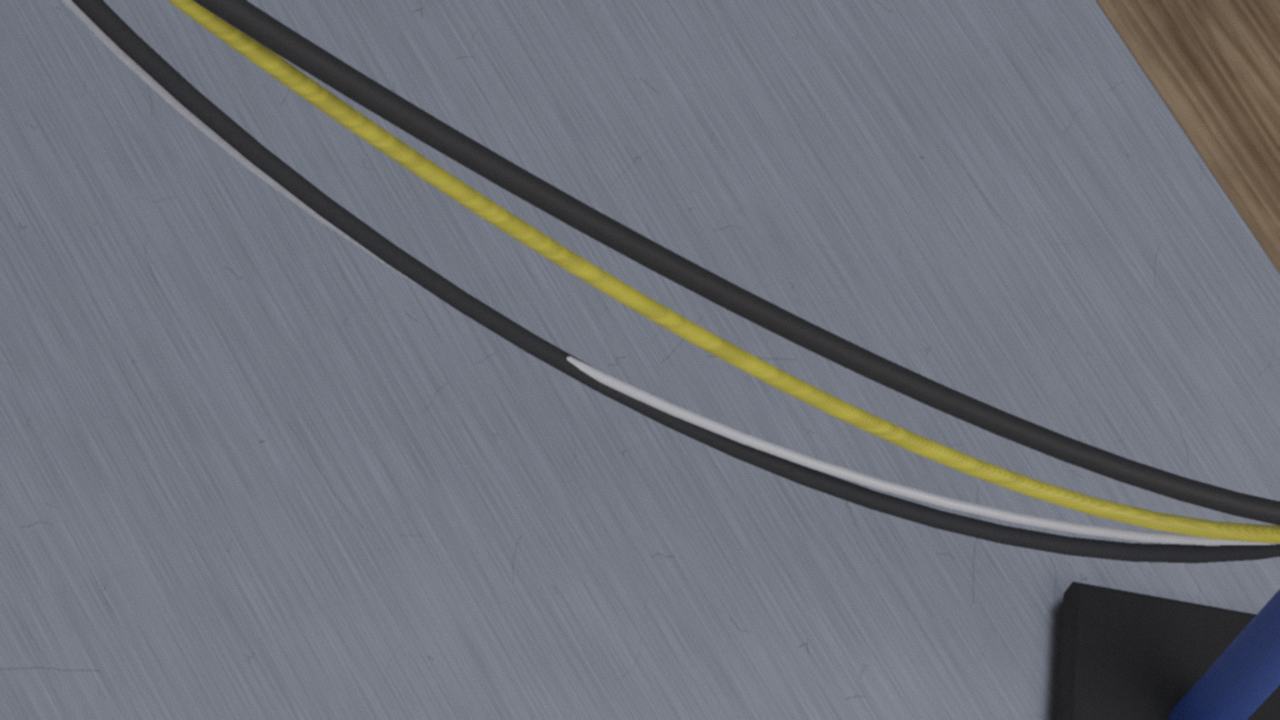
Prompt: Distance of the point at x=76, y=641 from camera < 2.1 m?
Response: yes

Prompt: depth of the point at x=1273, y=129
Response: ~2.61 m

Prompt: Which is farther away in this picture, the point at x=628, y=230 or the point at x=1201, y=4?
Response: the point at x=1201, y=4

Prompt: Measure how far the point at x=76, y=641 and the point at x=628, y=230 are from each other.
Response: ~0.31 m

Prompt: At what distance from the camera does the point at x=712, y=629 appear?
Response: ~1.38 m

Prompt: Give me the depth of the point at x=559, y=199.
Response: ~1.10 m

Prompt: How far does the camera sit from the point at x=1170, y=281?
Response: ~1.48 m

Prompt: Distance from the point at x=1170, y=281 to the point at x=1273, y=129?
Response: ~1.15 m

